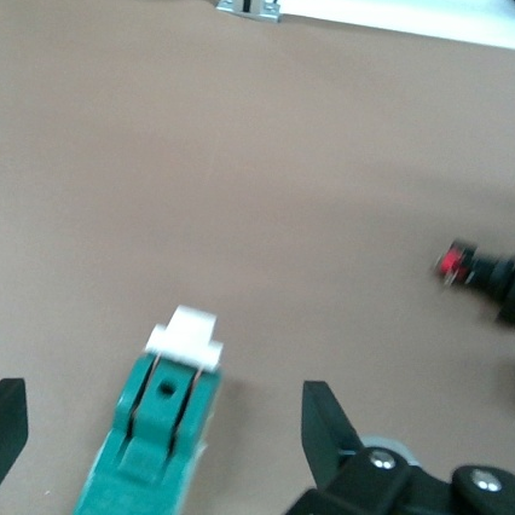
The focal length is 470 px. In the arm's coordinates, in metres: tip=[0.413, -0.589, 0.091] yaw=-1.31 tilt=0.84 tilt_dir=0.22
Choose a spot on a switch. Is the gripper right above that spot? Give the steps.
Switch: at (160, 418)
Spot straight below the gripper: (166, 467)
Gap right in the picture ≈ -0.004 m
Gap up in the picture ≈ 0.017 m
Picture right, in the arm's axes = (cos(yaw), sin(yaw)) = (cos(-1.31), sin(-1.31)) = (0.258, -0.966)
Picture up, in the arm's axes = (-sin(yaw), cos(yaw)) = (0.966, 0.258)
Move = gap right × picture right + gap up × picture up = -0.004 × (0.258, -0.966) + 0.017 × (0.966, 0.258) = (0.015, 0.008) m
New position = tip + move = (0.413, -0.589) + (0.015, 0.008) = (0.428, -0.581) m
Distance to move = √(0.015² + 0.008²) = 0.017 m
Lined up (within 0.02 m)? 0.017 < 0.02, so yes
